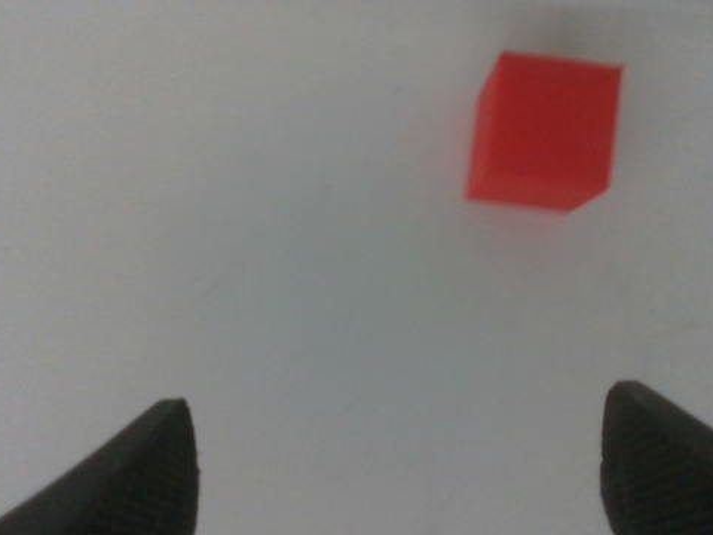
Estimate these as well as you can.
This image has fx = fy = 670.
How far am I from the red cube, measured at the fingertips? No need to be exact. About 17 centimeters
